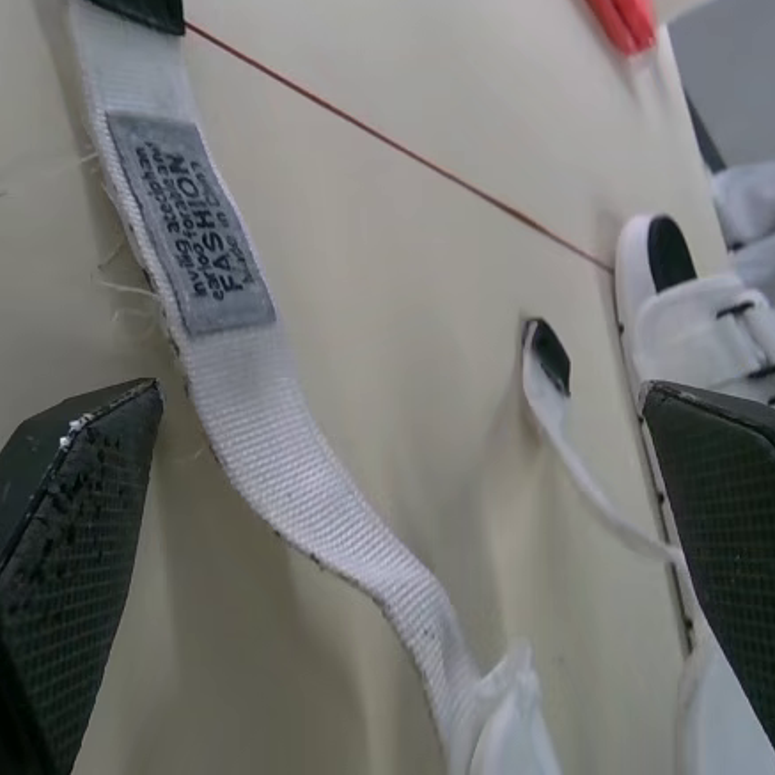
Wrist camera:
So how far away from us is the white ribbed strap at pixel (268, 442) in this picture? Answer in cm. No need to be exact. 11 cm, roughly.
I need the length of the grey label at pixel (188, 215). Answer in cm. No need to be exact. 4 cm end to end.
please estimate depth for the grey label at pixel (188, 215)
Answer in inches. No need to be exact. Close to 4 in.
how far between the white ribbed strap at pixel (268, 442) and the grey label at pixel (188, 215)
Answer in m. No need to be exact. About 0.04 m, straight-line.
